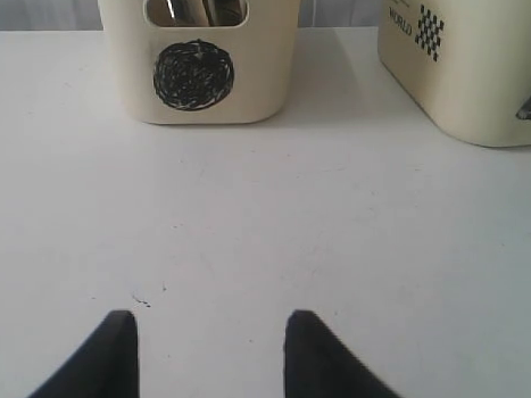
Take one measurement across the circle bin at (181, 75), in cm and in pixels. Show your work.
True span ≈ 15.4 cm
Edge pixels: (107, 38), (295, 38)
Span in pixels = 295 - 107 = 188 px
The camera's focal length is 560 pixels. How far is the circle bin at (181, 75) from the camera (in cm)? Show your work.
Distance from the camera = focal length · true span / span in pixels = 560 · 15.4 / 188 = 45.9 cm
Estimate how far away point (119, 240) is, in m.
0.378
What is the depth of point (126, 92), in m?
0.488
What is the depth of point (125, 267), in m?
0.356
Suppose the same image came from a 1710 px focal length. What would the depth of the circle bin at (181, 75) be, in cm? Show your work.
Distance from the camera = focal length · true span / span in pixels = 1710 · 15.4 / 188 = 140.1 cm
